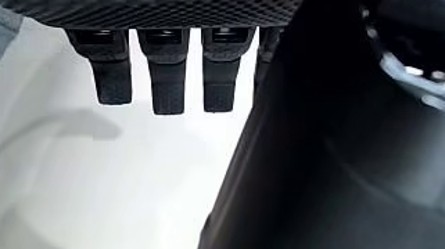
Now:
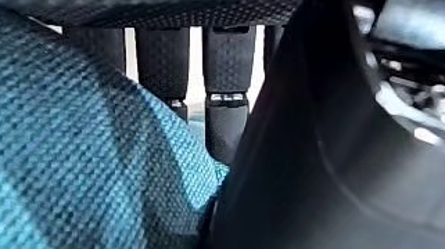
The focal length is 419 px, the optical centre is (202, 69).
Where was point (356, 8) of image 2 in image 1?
moved
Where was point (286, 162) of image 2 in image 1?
on the gripper
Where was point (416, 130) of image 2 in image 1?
moved
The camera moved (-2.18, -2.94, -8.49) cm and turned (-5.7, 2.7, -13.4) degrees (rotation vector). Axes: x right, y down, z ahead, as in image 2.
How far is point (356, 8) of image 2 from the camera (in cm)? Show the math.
Match in image 1: it moved, so can't triangulate
Depth ≈ 6.2 cm
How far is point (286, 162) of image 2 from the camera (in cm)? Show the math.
Match in image 1: it moves with the camera, so can't triangulate
Depth ≈ 6.6 cm
